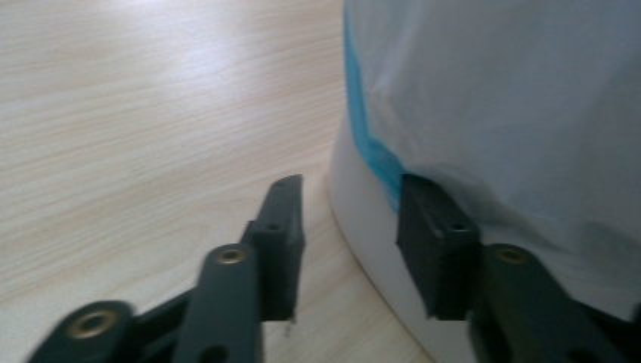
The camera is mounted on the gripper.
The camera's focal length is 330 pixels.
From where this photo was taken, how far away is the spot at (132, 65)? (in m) Approximately 0.231 m
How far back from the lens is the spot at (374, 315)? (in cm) Approximately 16.3 cm
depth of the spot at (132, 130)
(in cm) Approximately 19.9 cm
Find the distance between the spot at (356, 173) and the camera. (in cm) Approximately 15.8 cm
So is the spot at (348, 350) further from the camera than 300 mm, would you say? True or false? False
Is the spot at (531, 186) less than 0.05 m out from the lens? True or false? False
